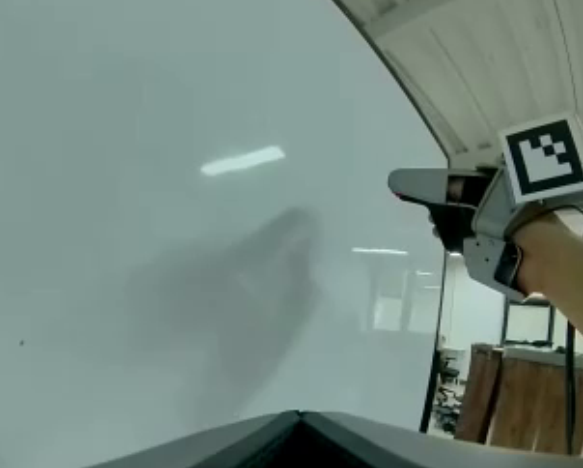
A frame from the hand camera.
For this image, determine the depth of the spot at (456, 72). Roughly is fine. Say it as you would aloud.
Seventy-one inches.
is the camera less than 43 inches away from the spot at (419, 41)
No.
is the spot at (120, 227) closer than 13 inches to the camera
Yes.
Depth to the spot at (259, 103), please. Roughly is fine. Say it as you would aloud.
Twelve inches.
